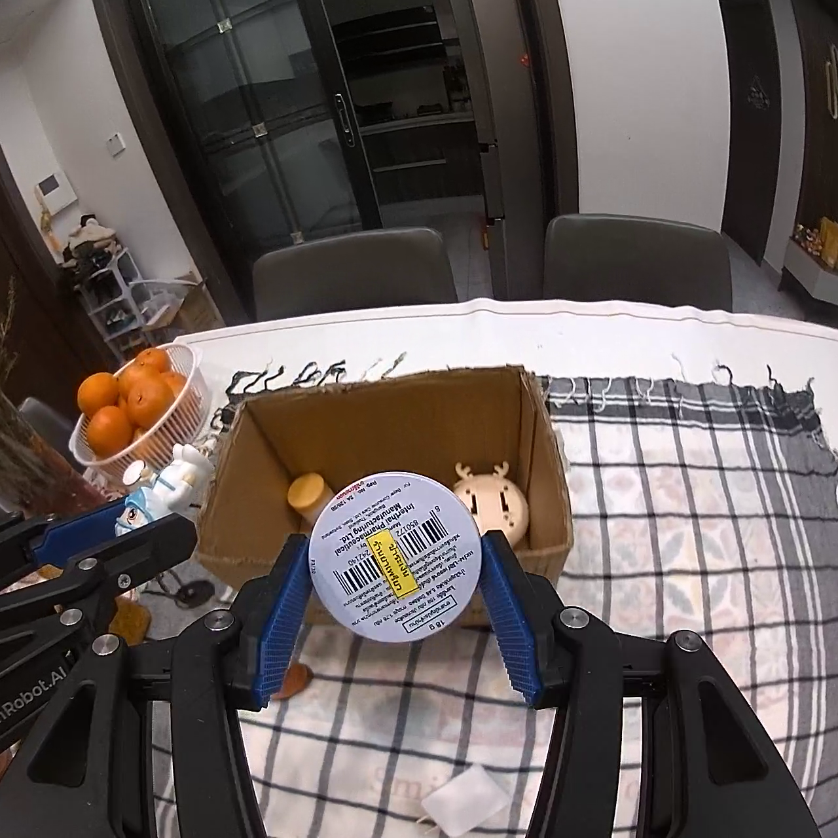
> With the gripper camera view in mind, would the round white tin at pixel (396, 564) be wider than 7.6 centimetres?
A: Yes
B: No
B: No
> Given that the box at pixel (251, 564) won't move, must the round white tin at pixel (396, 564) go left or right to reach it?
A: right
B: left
B: left
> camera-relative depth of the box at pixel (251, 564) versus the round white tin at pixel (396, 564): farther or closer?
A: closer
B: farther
B: farther
